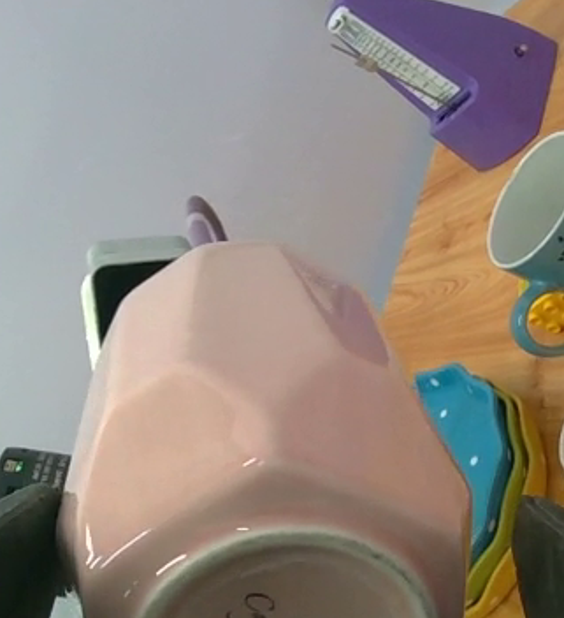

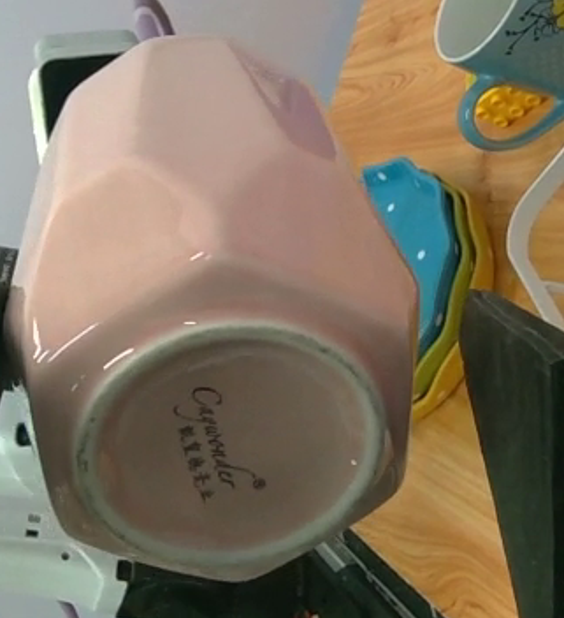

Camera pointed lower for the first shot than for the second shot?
no
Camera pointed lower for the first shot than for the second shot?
no
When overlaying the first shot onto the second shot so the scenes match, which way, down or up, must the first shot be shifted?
up
